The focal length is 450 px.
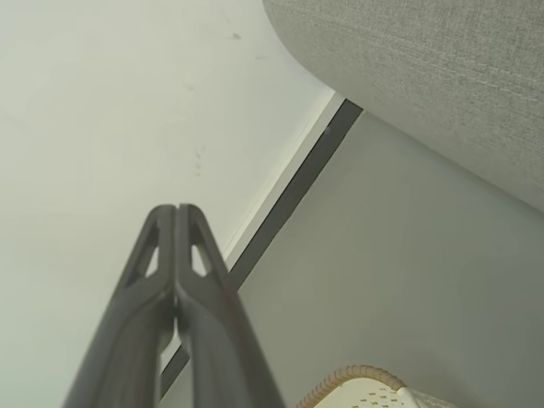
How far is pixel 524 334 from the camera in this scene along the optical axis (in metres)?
0.483

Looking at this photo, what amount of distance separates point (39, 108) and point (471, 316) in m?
0.588

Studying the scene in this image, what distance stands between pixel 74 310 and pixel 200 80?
46.5cm

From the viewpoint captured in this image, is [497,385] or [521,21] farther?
[497,385]

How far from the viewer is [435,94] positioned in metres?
0.271

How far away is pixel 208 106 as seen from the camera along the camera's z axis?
0.646 meters

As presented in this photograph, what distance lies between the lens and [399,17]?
27.0 cm

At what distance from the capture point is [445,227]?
586 millimetres

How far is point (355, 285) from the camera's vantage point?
66.7 cm

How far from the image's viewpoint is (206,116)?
653 mm

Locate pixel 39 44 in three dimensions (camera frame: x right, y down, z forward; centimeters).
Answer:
(-29.2, -20.4, 52.5)

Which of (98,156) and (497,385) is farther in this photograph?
(98,156)

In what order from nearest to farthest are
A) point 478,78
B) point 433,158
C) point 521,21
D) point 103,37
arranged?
point 521,21 < point 478,78 < point 103,37 < point 433,158

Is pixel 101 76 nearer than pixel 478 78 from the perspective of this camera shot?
No

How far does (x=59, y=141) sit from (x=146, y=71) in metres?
0.159

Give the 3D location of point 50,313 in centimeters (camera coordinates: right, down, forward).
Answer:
(-39.3, 19.5, 74.6)

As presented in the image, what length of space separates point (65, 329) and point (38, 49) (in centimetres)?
50.2

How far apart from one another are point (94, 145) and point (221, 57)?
0.718 ft

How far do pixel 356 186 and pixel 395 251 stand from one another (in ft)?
0.430

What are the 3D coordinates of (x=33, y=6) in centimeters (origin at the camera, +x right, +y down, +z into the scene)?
(-28.7, -24.2, 50.2)

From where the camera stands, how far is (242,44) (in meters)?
0.618

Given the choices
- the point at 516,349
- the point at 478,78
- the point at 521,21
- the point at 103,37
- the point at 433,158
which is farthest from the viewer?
the point at 433,158

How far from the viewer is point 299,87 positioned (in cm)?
68.0
